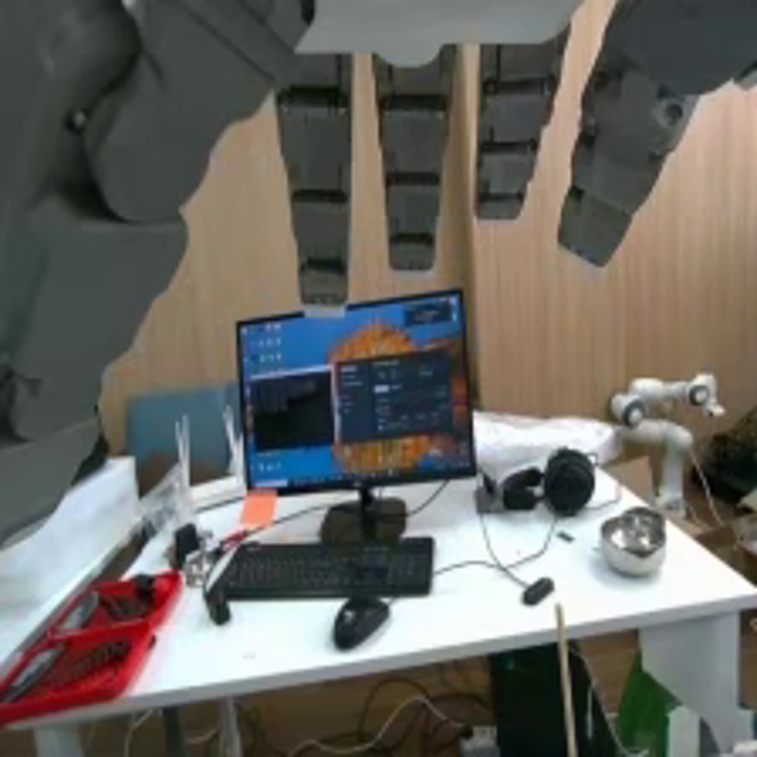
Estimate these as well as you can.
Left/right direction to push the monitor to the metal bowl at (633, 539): right.
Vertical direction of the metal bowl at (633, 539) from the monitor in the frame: down
